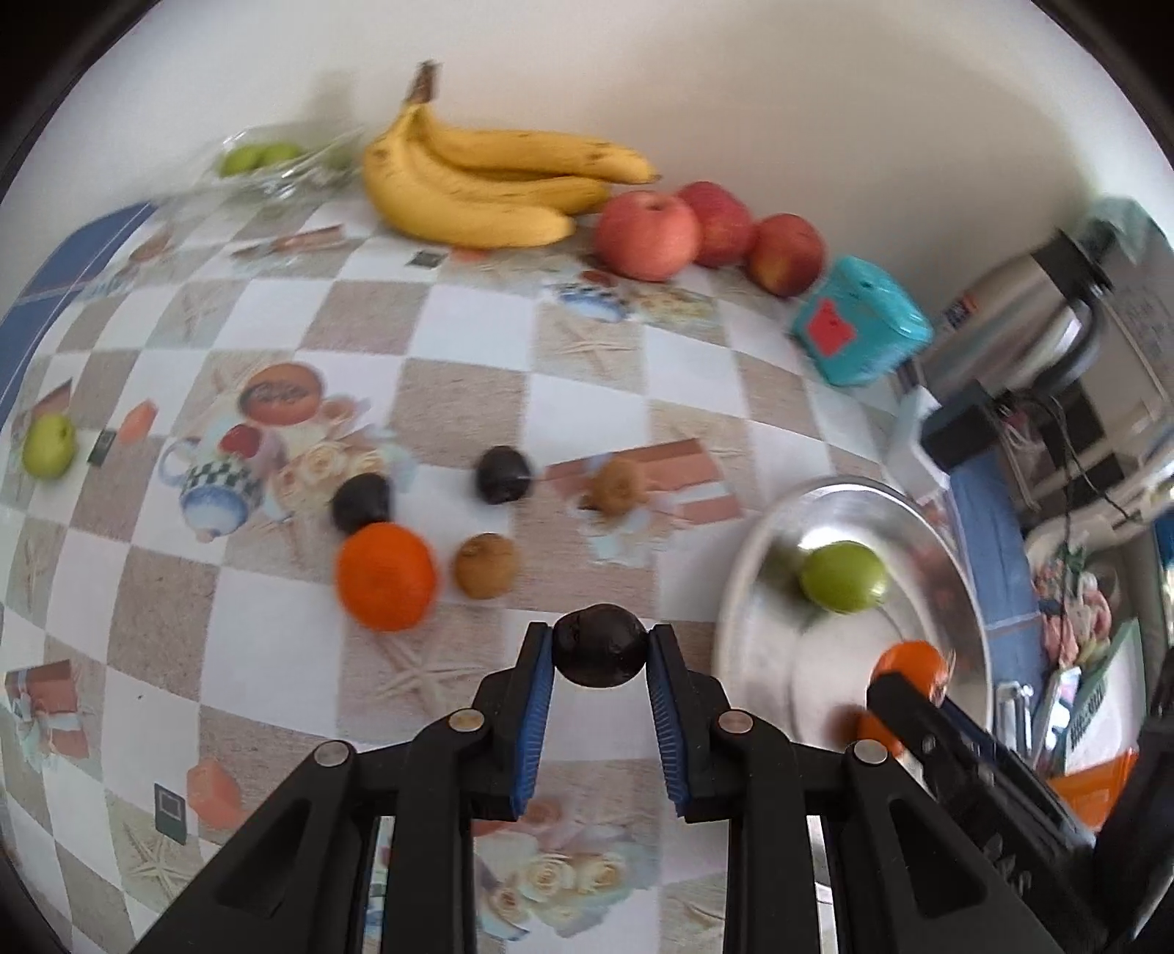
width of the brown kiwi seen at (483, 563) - 1.0 inches
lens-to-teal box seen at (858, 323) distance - 10.4 inches
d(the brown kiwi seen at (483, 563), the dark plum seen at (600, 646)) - 2.7 inches
